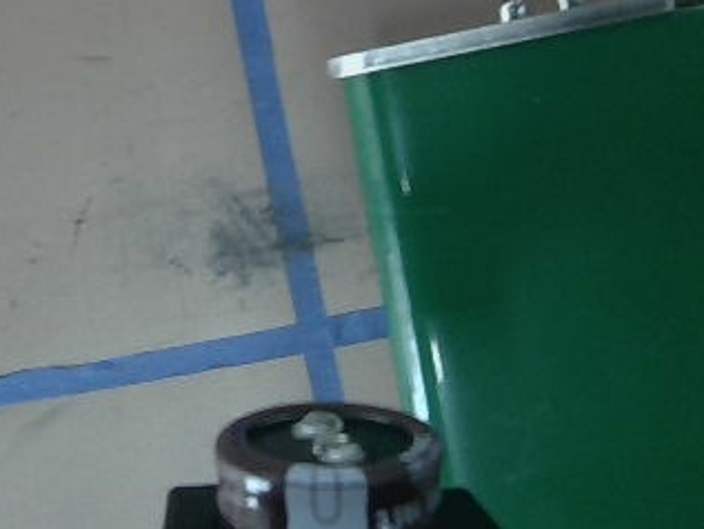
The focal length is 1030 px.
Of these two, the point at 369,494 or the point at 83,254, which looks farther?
the point at 83,254

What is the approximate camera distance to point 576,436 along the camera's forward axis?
0.881 ft

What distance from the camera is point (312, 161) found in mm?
328

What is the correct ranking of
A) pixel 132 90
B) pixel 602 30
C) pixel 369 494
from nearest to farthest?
pixel 369 494
pixel 602 30
pixel 132 90

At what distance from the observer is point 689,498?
0.27m

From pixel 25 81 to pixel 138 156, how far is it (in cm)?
4.6

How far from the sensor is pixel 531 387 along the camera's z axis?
267mm

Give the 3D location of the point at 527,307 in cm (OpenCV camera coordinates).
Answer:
(4.3, 1.0, 26.4)

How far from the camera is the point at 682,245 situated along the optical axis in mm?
260

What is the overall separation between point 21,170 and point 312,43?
0.351ft

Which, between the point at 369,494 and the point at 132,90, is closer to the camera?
the point at 369,494

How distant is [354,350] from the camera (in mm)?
338

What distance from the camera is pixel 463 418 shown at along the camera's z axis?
0.27 metres

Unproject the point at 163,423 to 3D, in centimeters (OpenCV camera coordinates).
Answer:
(-6.4, 5.4, 34.8)

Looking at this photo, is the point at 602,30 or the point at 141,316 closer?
the point at 602,30

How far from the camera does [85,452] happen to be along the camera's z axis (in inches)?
13.85

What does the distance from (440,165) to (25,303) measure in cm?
16.3

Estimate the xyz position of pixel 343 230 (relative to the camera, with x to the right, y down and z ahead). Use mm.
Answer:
(-3, -11, 332)

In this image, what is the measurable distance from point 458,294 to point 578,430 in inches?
1.77

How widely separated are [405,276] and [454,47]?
2.31 inches

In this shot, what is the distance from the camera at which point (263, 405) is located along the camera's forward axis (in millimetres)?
344

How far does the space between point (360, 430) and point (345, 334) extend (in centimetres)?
18.4

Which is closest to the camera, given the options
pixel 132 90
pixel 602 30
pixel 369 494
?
pixel 369 494
